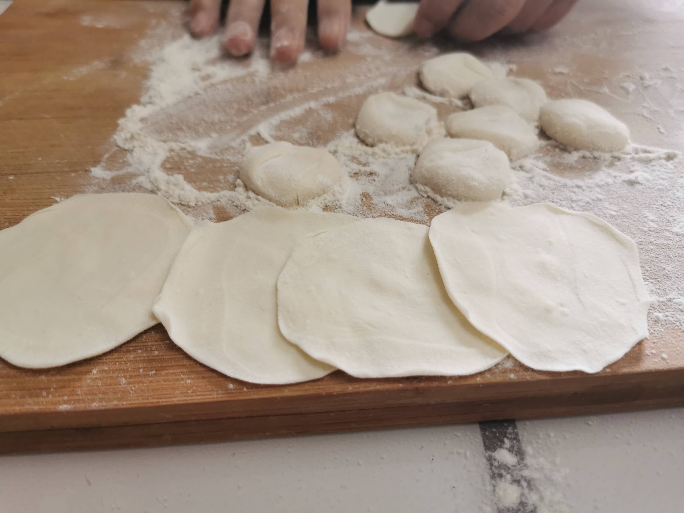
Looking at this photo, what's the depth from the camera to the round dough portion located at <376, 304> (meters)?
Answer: The depth is 0.235 meters.
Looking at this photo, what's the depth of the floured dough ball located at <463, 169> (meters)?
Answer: The depth is 0.275 meters.
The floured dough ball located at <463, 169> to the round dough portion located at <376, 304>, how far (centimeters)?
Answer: Looks like 8.1 centimeters.
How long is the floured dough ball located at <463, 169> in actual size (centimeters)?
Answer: I make the floured dough ball located at <463, 169> about 4.4 centimeters.
